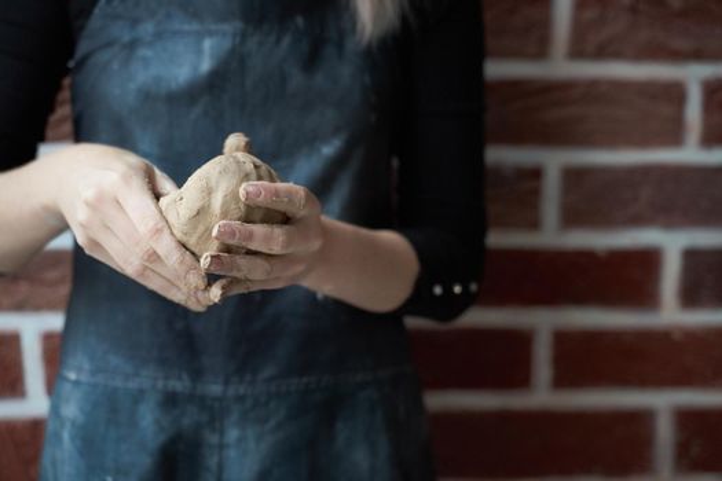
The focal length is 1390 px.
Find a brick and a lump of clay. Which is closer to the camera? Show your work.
Brick: pixel (585, 113), depth: about 158.2 cm
Lump of clay: pixel (217, 198), depth: about 105.3 cm
Depths: 105.3 < 158.2
Closer: lump of clay
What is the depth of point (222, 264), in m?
1.028
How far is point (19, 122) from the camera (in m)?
1.329
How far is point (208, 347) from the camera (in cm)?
129.9
